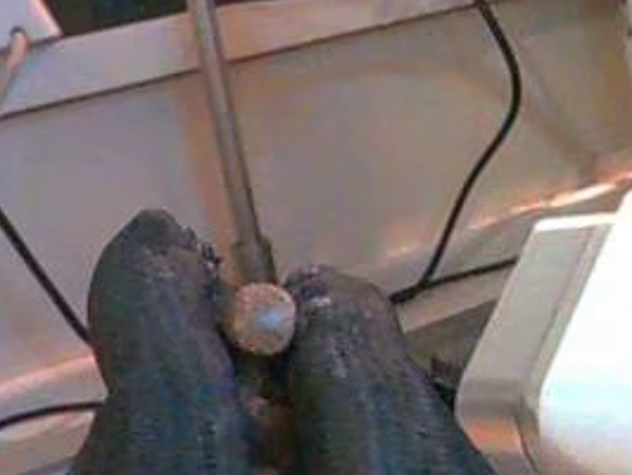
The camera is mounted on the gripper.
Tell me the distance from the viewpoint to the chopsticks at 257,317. 9.1 cm
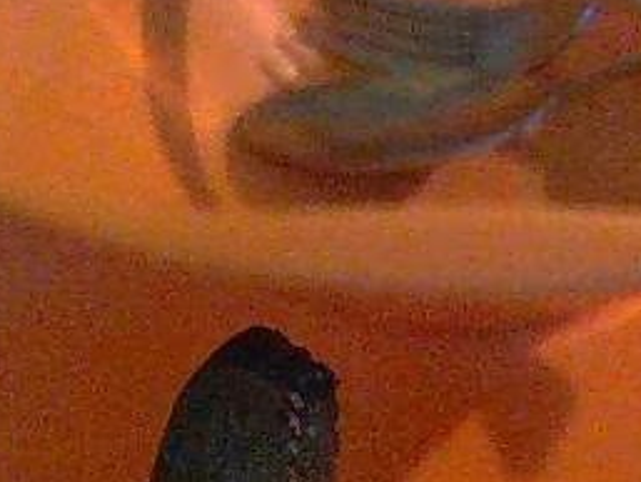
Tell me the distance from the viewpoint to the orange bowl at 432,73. 19.0 cm
